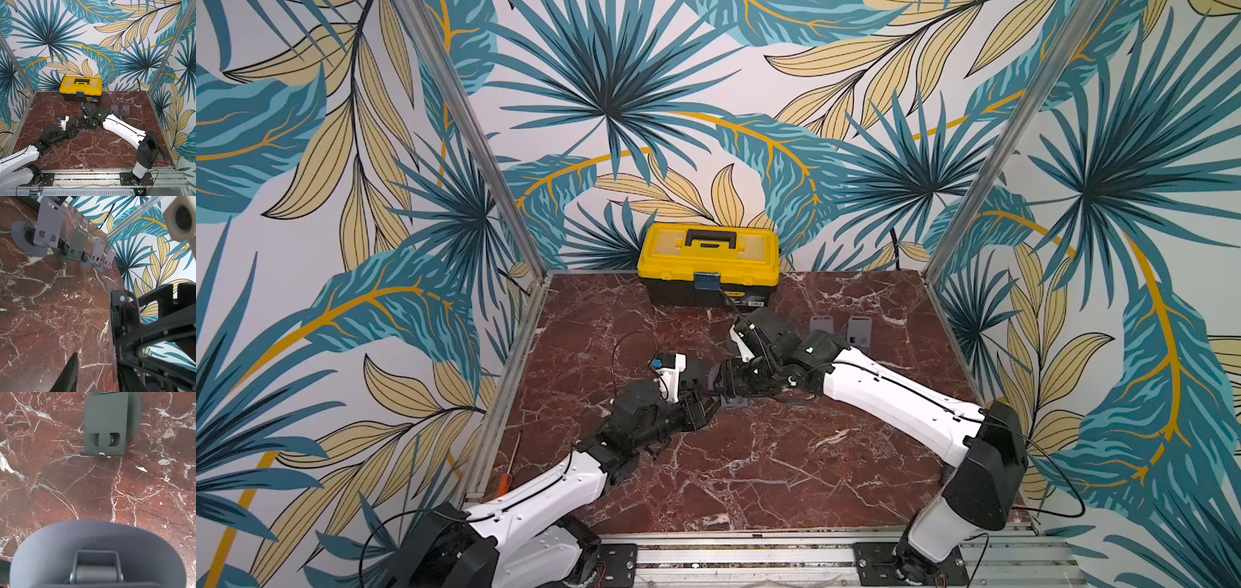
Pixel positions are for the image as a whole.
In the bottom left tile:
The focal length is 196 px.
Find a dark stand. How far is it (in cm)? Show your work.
Pixel: (108, 421)
Edge pixels: (84, 415), (140, 420)
Size in the image = sqrt((140 - 84)**2 + (420 - 415)**2) = 56 px
Physical size ~ 7.5 cm
Depth = focal length * physical size / size in the image = 196 * 7.5 / 56 = 26.2 cm
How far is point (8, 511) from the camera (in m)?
0.356
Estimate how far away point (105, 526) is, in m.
0.081
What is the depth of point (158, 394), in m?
0.241
